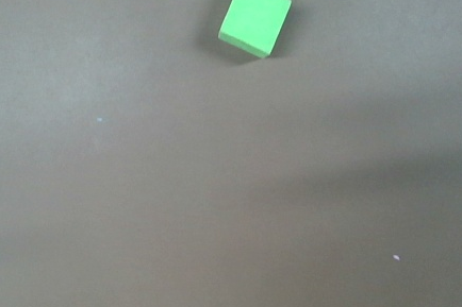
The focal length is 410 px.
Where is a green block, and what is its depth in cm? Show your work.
Pixel: (256, 15)
Endpoints: (229, 8), (280, 29)
Size in pixels = sqrt((280 - 229)**2 + (29 - 8)**2) = 55 px
Physical size ~ 6.0 cm
Depth = focal length * physical size / size in pixels = 410 * 6.0 / 55 = 44.7 cm
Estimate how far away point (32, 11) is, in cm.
51.2
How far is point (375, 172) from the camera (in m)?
0.532
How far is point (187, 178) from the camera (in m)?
0.548
